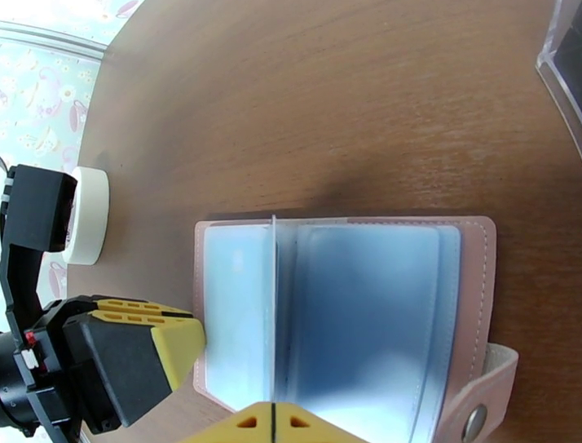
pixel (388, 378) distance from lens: 10.9 centimeters.
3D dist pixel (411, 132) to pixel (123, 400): 17.4 centimeters.
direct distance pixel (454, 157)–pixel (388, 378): 8.2 centimeters.
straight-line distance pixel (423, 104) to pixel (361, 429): 12.8 centimeters.
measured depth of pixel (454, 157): 11.1 centimeters.
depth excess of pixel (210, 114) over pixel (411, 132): 9.2 centimeters.
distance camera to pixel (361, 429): 11.4 centimeters.
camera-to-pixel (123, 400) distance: 13.3 centimeters.
